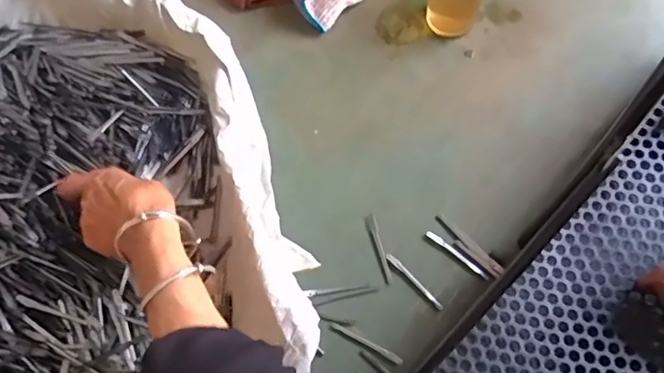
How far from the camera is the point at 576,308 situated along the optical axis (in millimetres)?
404

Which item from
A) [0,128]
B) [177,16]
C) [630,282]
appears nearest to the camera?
[630,282]

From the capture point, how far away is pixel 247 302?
48.3cm

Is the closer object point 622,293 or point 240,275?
point 622,293

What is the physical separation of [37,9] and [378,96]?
0.393m

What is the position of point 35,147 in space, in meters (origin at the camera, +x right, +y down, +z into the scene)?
(-0.269, -0.035, 0.485)

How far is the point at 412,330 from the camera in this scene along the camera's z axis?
470 mm

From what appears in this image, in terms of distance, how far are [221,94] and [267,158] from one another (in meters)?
0.076

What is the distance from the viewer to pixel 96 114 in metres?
0.521

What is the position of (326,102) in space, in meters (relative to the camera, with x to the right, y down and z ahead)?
(-0.006, -0.088, 0.559)

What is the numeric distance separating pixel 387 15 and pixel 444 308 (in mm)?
325

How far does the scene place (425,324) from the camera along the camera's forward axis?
0.471 metres

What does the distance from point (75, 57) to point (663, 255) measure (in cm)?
56.9

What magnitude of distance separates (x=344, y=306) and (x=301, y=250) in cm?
6.3

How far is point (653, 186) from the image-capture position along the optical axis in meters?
0.426

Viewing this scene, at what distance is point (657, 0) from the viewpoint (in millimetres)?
578

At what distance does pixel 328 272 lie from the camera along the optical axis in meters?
0.493

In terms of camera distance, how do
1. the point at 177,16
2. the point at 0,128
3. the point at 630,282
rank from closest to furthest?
the point at 630,282, the point at 0,128, the point at 177,16

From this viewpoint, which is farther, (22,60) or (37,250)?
(22,60)

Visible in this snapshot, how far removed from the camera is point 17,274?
0.480 metres

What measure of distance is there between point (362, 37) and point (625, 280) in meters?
0.351

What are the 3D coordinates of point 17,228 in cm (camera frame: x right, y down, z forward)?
(-27.8, 3.7, 47.4)
